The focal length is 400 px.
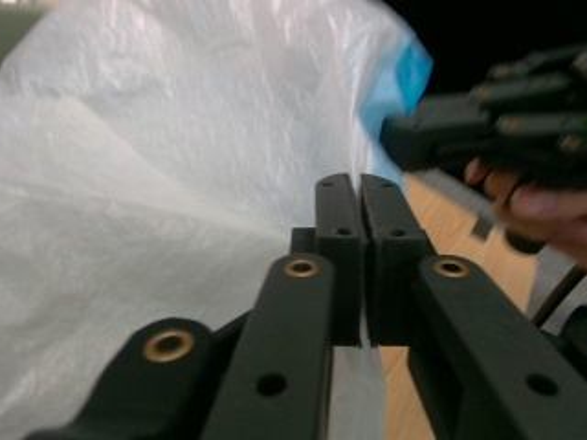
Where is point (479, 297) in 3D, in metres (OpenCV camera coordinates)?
(0.031, 0.013, 0.063)

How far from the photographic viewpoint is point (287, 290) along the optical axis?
0.068 meters

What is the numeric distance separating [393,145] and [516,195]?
0.204ft

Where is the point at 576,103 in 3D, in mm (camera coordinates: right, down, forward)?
(119, -49, 156)

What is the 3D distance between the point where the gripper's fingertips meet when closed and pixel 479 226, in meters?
0.420

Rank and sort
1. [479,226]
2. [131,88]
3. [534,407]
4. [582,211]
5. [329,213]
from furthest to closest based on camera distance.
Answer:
[479,226]
[131,88]
[582,211]
[329,213]
[534,407]

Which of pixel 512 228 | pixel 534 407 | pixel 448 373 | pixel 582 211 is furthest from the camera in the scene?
pixel 512 228

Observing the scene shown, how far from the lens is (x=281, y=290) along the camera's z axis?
0.068m

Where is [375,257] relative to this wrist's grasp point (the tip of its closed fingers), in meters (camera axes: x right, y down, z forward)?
(0.003, 0.013, -0.024)

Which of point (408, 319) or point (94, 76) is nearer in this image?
point (408, 319)

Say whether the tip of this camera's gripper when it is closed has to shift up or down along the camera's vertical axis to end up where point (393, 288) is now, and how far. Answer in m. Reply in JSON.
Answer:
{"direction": "down", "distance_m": 0.019}

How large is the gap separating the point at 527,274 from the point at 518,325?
44.5cm

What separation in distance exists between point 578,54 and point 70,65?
0.744ft

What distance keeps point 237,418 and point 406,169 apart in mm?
124

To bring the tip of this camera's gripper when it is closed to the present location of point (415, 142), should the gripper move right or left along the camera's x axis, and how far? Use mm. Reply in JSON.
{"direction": "right", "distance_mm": 30}

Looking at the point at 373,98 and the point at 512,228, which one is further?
the point at 512,228

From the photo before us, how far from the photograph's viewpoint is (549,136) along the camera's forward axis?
137 millimetres

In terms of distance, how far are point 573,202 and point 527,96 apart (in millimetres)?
48

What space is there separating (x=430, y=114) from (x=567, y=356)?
0.110m

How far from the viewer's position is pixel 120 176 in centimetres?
17.5

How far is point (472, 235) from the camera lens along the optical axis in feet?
1.490

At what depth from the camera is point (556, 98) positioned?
157mm

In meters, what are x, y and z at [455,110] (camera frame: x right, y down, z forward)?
(0.063, -0.042, 0.148)

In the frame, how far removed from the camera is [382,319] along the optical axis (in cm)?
8.4

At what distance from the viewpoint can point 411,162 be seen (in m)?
0.148

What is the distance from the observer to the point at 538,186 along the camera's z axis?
153 millimetres
